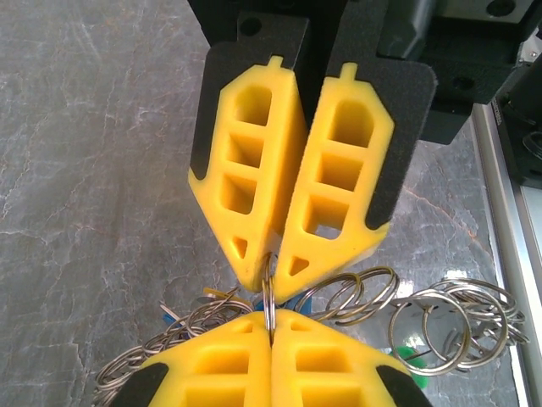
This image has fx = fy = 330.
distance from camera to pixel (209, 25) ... 11.0cm.
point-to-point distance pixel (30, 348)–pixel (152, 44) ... 34.0cm.
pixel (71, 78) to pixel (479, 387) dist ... 45.2cm.
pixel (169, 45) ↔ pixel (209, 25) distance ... 33.3cm.
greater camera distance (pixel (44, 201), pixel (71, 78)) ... Pixel (71, 78).
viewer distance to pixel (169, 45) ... 39.9cm.
